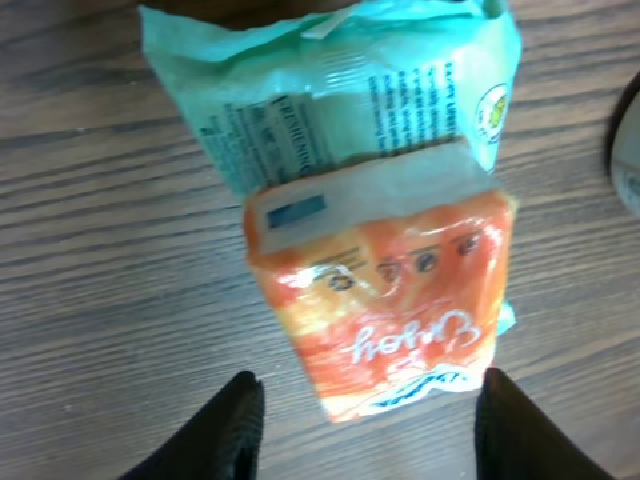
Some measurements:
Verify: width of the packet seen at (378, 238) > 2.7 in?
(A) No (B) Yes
(A)
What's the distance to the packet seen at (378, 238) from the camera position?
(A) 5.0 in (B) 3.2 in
(B)
